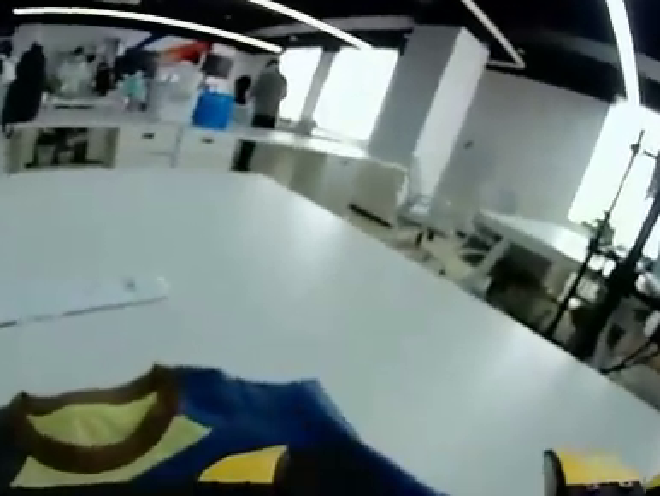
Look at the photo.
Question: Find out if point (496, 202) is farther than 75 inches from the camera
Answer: yes

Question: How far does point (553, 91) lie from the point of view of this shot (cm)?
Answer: 370.1 centimetres

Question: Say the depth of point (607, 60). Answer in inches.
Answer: 101.9 inches

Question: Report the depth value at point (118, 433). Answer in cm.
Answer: 17.7 centimetres

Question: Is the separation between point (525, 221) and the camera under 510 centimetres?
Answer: yes

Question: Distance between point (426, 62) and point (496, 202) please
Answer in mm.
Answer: 2456 millimetres

